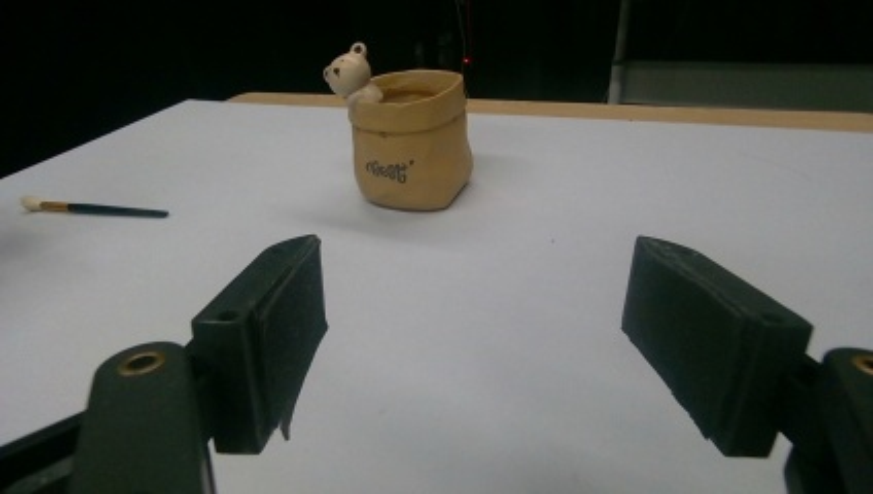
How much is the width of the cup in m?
0.075 m or so.
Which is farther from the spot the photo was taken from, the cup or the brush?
That's the brush.
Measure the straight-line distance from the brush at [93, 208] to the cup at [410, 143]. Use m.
0.300 m or so.
